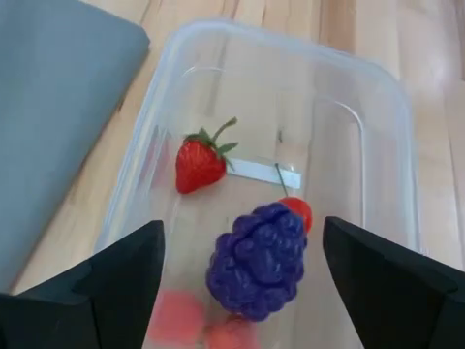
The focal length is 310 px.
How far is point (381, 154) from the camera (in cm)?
24.4
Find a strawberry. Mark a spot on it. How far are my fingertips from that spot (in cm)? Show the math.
Where the fingertips would meet: at (242, 232), depth ≈ 11.0 cm
Strawberry: at (202, 161), depth ≈ 18.5 cm
Forward = object depth - fingertip depth = 18.5 - 11.0 = 7.5 cm
Right of the fingertips ≈ -1.6 cm
Down from the fingertips ≈ -2.9 cm
Straight-line distance = sqrt(forward^2 + right^2 + down^2) = sqrt(7.5^2 + (-1.6)^2 + (-2.9)^2) = 8.2 cm
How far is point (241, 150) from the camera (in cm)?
22.5
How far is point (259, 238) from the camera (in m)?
0.146
